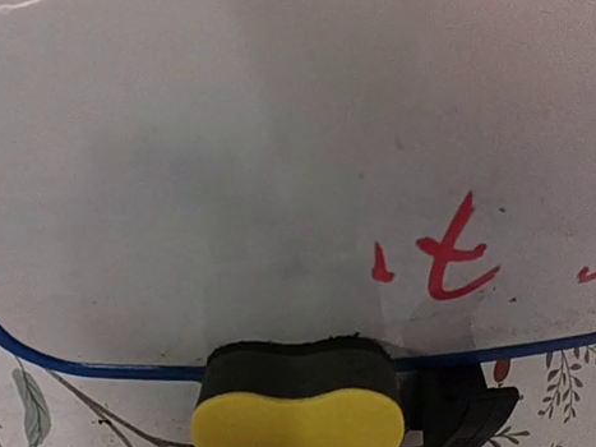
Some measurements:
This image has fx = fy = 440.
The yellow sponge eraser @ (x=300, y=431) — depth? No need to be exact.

The camera is 7 cm from the yellow sponge eraser @ (x=300, y=431).

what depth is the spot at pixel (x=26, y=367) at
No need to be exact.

Around 10 cm.

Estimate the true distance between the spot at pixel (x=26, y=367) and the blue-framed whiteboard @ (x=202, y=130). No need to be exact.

Approximately 10 cm.

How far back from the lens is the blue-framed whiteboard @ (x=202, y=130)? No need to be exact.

That's 5 cm.

